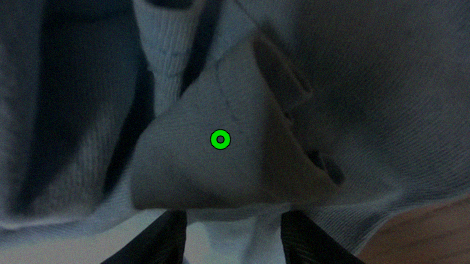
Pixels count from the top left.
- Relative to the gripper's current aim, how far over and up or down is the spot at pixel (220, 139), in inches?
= 0.1 left, 1.7 up
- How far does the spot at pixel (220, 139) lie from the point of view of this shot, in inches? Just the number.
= 2.4
